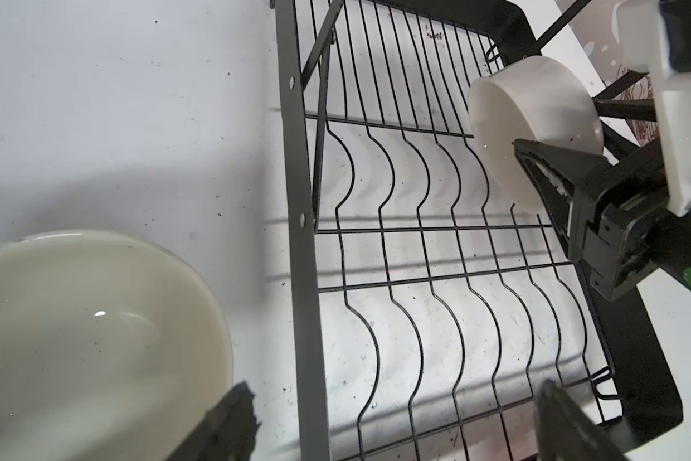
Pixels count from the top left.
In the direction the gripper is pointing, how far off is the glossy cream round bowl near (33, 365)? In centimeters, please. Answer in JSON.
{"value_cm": 5.7}

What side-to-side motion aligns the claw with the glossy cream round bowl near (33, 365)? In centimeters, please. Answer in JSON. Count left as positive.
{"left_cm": 16.1}

